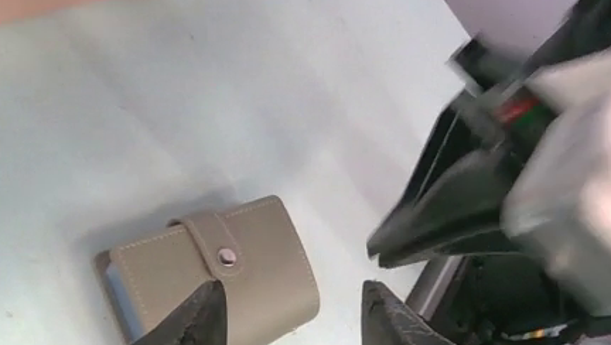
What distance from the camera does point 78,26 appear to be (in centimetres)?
33.4

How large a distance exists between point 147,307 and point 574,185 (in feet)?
0.644

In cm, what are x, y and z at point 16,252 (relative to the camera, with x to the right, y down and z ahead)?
(-12.9, 3.6, 26.6)

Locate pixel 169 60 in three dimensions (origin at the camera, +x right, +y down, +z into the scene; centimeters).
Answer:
(-8.1, -6.6, 36.4)

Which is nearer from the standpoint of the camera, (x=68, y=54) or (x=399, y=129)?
(x=68, y=54)

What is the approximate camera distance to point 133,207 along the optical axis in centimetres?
31.1

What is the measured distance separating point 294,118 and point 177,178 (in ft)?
0.354

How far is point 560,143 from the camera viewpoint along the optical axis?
0.525 feet

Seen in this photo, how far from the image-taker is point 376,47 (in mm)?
507

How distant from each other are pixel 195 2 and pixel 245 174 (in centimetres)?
11.8

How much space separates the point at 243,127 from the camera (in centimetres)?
38.0

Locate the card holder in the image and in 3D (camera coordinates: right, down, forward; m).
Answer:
(268, 265), at (-0.019, 0.048, 0.311)

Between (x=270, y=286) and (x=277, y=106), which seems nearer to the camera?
(x=270, y=286)

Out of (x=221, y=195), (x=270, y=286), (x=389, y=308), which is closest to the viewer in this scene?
(x=389, y=308)

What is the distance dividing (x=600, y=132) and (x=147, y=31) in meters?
0.283

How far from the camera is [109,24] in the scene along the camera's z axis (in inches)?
13.65

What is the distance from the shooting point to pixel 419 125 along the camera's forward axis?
0.503 metres

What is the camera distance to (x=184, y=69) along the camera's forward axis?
1.207 ft
